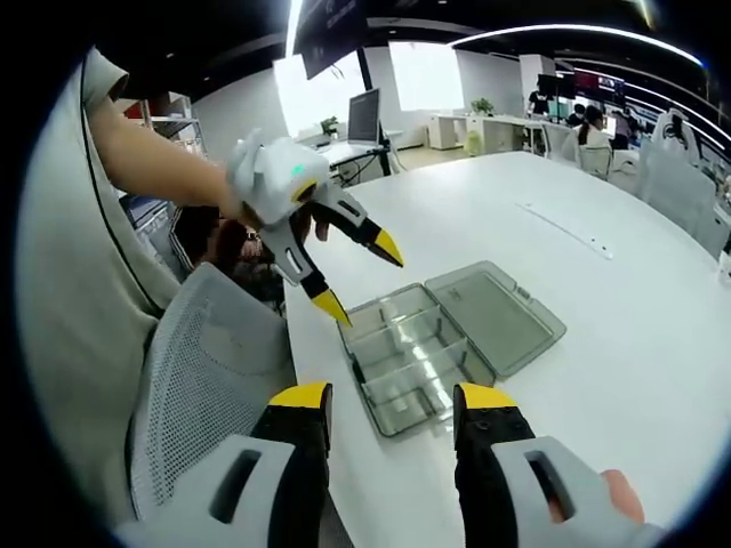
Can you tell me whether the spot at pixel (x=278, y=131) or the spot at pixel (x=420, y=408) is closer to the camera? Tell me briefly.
the spot at pixel (x=420, y=408)
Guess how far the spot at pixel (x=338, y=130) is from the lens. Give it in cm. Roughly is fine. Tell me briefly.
290 centimetres, roughly.
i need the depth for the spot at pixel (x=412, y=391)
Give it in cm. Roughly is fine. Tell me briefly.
The depth is 24 centimetres.
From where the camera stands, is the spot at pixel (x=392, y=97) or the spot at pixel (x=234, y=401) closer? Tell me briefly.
Going with the spot at pixel (x=234, y=401).
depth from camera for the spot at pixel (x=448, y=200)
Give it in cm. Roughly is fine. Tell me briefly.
About 60 centimetres.
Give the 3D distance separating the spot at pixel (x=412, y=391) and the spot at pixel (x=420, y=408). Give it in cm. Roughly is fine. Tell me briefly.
roughly 2 centimetres
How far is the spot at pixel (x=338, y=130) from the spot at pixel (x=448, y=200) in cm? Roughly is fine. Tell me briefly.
I'd say 307 centimetres.
